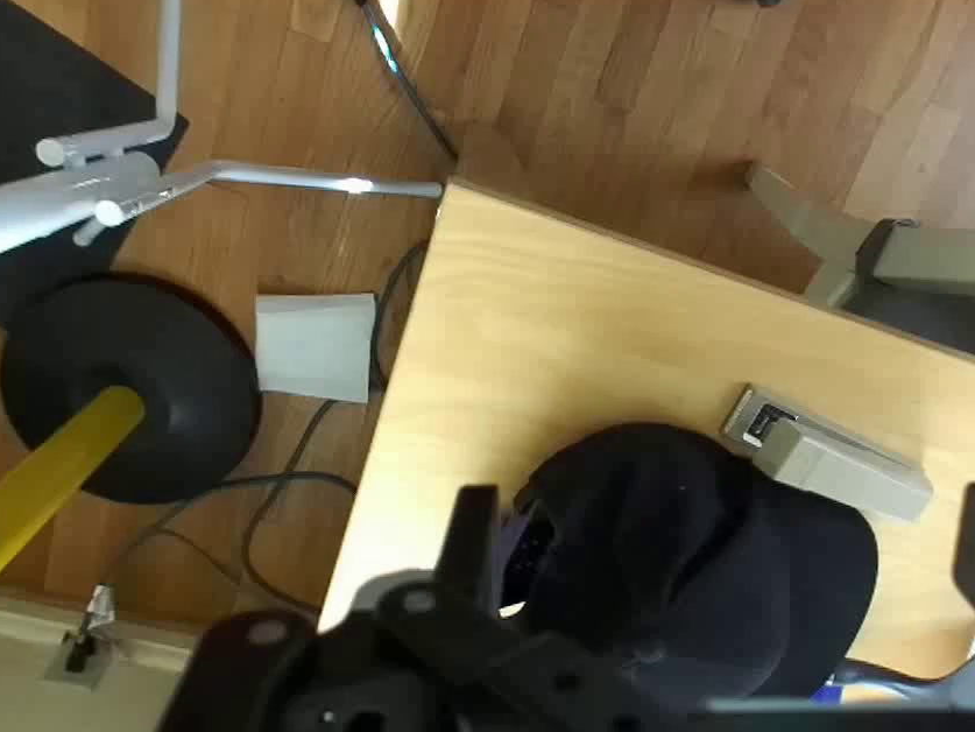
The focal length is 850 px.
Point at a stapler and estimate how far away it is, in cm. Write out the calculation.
Location: (834, 457)
Endpoints: (731, 416), (926, 507)
Apparent span = sqrt((926 - 731)**2 + (507 - 416)**2) = 215 px
Real span ~ 13.4 cm
Depth = focal length * real span / apparent span = 850 * 13.4 / 215 = 53.0 cm
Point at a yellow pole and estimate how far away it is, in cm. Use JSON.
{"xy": [55, 476], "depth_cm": 97.1}
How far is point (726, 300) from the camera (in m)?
0.51
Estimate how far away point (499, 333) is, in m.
0.50
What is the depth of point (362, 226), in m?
1.19
